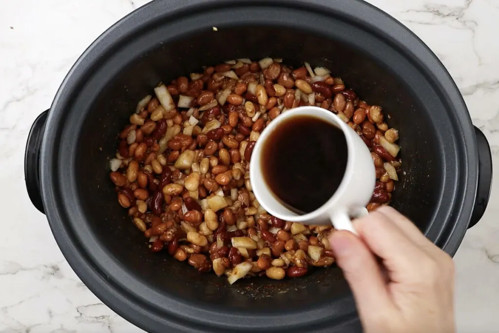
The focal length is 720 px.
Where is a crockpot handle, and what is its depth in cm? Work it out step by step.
Position in the image: (34, 161)
Edge pixels: (36, 208), (38, 116)
Size in pixels = √((38 − 36)² + (208 − 116)²) = 92 px
True size ≈ 7.7 cm
Distance from the camera = focal length × true size ÷ size in pixels = 720 × 7.7 ÷ 92 = 60.3 cm
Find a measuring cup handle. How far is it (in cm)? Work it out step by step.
Position in the image: (346, 220)
Edge pixels: (333, 224), (367, 211)
Size in pixels = √((367 − 333)² + (224 − 211)²) = 36 px
True size ≈ 2.6 cm
Distance from the camera = focal length × true size ÷ size in pixels = 720 × 2.6 ÷ 36 = 52.0 cm
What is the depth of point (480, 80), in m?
0.70
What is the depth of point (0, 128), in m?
0.73
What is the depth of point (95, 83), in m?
0.59
